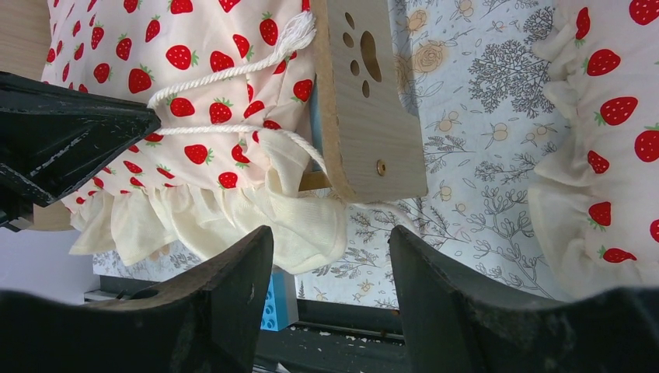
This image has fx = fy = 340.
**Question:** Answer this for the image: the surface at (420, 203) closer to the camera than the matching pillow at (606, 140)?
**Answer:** no

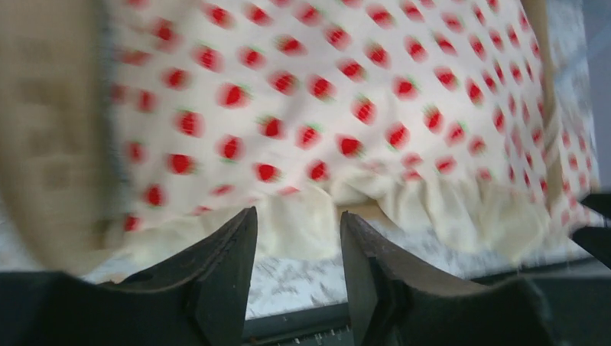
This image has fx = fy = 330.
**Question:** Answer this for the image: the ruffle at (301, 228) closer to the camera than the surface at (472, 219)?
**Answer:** yes

